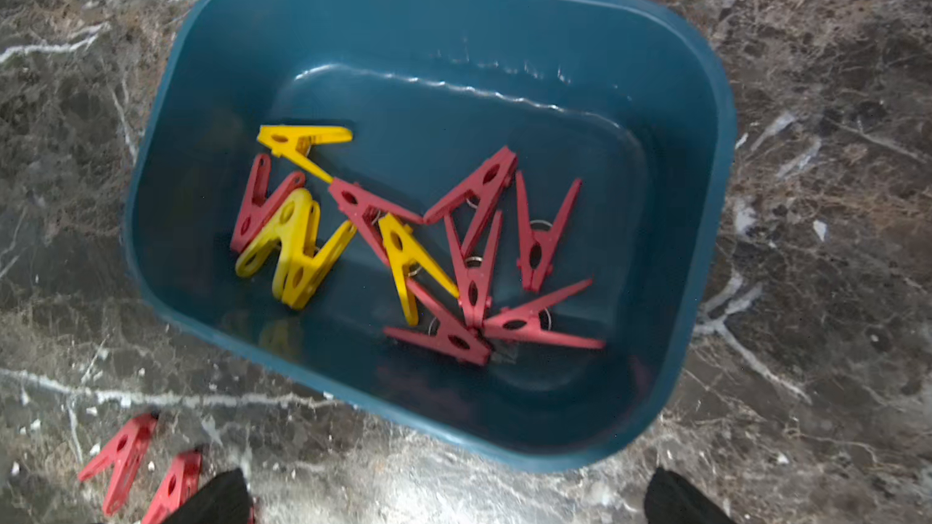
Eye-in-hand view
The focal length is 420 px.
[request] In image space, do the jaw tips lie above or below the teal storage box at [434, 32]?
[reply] below
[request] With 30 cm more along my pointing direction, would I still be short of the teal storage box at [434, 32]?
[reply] no
